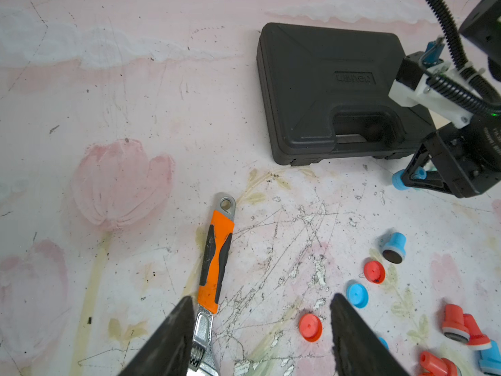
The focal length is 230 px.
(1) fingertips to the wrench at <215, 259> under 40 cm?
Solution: yes
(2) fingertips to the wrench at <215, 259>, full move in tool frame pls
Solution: 5.3 cm left, 10.2 cm down, 12.7 cm forward
